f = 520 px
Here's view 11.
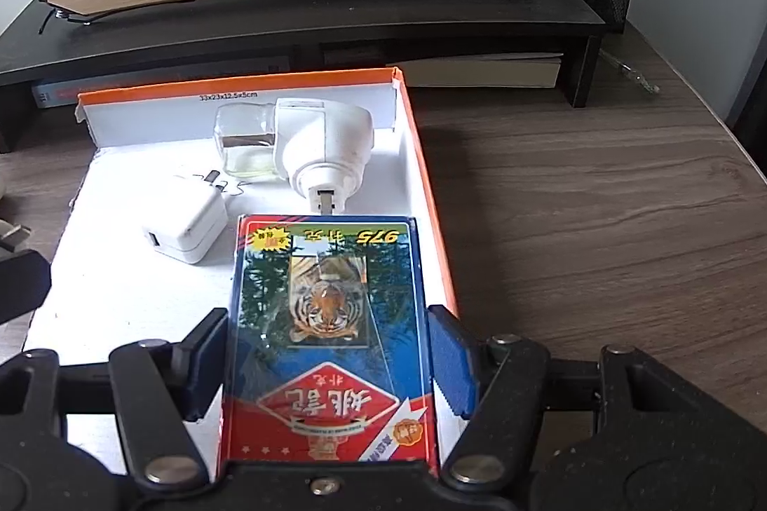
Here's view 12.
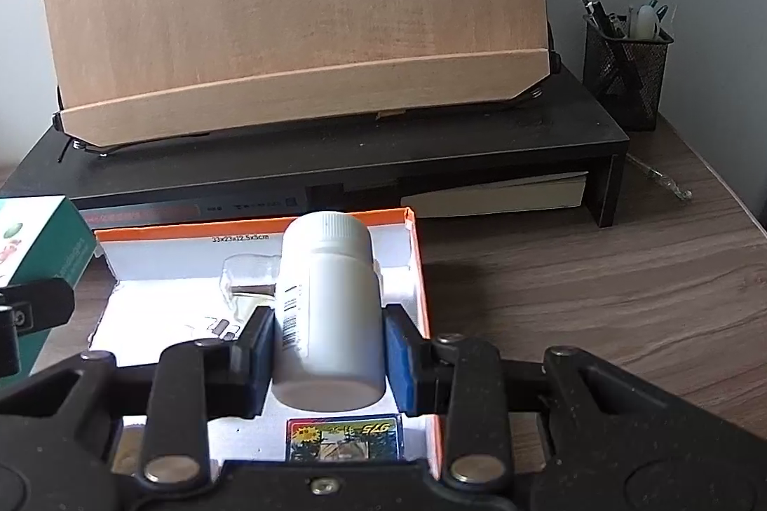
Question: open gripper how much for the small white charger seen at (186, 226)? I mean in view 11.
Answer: About 1.9 in.

